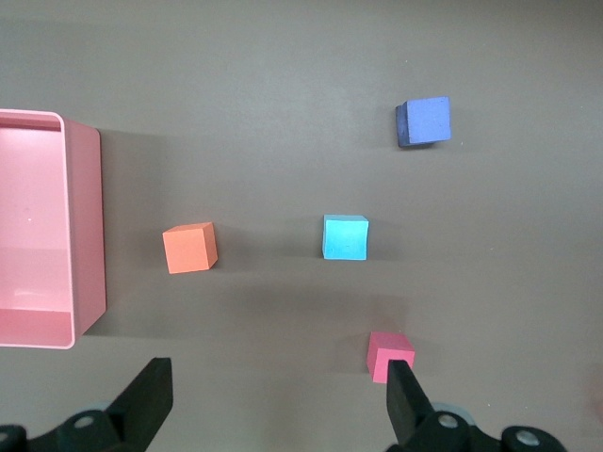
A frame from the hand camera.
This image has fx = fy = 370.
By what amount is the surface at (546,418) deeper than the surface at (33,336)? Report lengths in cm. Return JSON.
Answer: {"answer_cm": 12.7}
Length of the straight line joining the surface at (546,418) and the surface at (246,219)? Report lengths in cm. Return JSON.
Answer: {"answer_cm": 63.8}
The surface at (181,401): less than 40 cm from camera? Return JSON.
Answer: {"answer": false}
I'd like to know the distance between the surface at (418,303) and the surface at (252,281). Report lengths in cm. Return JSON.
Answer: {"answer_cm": 27.8}
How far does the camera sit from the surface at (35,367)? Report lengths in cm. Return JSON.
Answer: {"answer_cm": 62.2}
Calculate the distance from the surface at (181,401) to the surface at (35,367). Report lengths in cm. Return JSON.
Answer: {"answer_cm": 25.5}
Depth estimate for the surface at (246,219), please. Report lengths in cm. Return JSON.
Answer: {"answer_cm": 58.2}
